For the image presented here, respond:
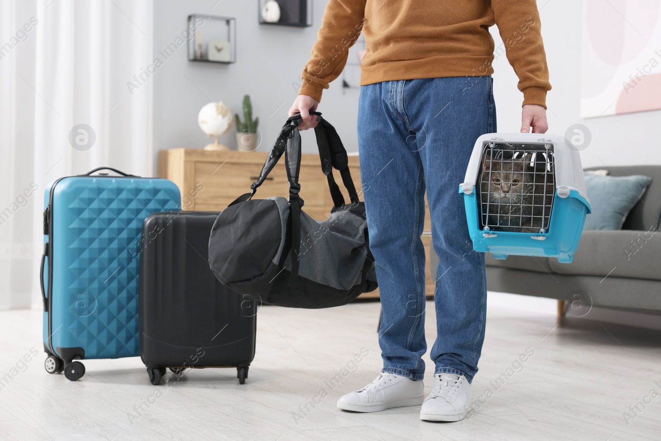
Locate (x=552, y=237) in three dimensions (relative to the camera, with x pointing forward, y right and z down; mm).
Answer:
(1275, 410, 32)

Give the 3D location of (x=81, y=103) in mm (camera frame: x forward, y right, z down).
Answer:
(3602, -1294, -608)

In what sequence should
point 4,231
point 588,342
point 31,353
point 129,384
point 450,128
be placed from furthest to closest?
point 4,231 → point 588,342 → point 31,353 → point 129,384 → point 450,128

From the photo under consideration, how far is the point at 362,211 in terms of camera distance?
1.73 m

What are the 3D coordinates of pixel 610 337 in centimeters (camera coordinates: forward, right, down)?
(281, 114, 48)

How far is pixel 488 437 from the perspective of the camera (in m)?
1.35

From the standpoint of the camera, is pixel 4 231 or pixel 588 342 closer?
pixel 588 342

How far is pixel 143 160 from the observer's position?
12.2ft

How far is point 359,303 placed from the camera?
385cm

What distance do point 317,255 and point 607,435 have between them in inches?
27.6

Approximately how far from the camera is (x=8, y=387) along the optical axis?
175 cm

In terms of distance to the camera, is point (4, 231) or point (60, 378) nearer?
point (60, 378)

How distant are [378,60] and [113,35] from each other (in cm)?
257

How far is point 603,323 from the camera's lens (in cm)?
320

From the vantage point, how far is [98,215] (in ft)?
6.09

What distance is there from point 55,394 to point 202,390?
1.15 feet

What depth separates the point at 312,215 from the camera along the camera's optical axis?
145 inches

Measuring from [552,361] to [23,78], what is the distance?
9.31 feet

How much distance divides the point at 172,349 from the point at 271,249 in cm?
49

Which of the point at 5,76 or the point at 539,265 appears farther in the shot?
the point at 5,76

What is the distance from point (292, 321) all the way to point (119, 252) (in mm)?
1317

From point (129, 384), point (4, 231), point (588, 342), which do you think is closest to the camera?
point (129, 384)

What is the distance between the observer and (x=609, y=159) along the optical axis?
329cm
